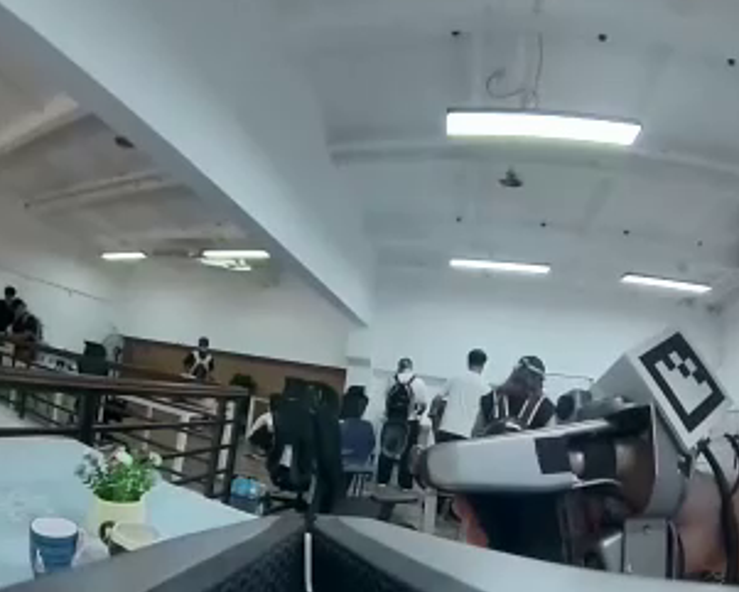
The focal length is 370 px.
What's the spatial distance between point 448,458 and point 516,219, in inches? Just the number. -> 197.0
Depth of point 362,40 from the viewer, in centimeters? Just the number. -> 262.3
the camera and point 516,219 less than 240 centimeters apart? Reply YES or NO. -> NO.
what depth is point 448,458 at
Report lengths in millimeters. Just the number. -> 191
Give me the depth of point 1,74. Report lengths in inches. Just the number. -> 100.6
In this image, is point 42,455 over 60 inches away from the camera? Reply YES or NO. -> NO.
